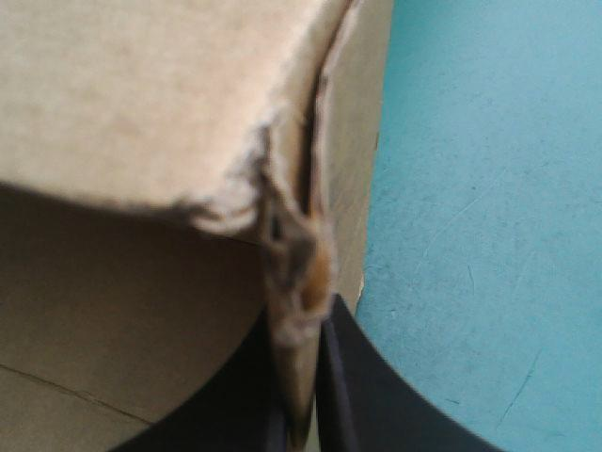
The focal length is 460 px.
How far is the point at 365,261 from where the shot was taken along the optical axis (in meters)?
0.26

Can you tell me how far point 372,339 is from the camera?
9.23 inches

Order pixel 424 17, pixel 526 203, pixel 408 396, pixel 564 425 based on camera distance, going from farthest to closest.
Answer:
pixel 424 17, pixel 526 203, pixel 564 425, pixel 408 396

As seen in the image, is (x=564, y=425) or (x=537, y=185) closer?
(x=564, y=425)

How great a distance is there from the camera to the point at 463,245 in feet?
0.85

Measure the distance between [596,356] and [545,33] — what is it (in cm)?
22.7

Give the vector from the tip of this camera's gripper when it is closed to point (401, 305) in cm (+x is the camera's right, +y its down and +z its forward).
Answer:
(5.1, 2.1, 12.0)

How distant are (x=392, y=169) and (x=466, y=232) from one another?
0.189 ft

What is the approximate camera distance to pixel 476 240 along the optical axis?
25.9cm

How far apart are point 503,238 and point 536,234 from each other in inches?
0.71

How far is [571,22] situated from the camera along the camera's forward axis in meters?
0.34

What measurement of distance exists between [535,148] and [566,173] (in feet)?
0.08

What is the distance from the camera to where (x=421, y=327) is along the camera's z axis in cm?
23.6

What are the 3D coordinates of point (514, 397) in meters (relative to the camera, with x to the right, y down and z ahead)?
(0.100, 0.090, 0.217)

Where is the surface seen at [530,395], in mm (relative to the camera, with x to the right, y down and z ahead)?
(107, 89, 217)

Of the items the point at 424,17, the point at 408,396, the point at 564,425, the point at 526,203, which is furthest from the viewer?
the point at 424,17

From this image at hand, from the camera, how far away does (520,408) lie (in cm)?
21.5

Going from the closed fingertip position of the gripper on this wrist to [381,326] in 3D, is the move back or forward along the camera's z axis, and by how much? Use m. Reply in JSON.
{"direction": "forward", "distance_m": 0.115}

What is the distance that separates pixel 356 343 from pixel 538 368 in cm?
17.4

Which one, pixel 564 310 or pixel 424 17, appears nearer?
pixel 564 310

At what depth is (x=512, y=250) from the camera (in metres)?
0.26

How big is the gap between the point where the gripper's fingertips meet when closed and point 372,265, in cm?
13.8

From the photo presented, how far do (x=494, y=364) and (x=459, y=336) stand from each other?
19 millimetres

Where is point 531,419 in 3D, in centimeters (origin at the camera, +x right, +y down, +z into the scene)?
(10.5, 9.7, 21.2)

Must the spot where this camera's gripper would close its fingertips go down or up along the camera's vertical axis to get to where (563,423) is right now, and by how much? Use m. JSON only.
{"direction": "down", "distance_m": 0.066}

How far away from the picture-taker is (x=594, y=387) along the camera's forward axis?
0.22 m

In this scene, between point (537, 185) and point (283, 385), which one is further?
point (537, 185)
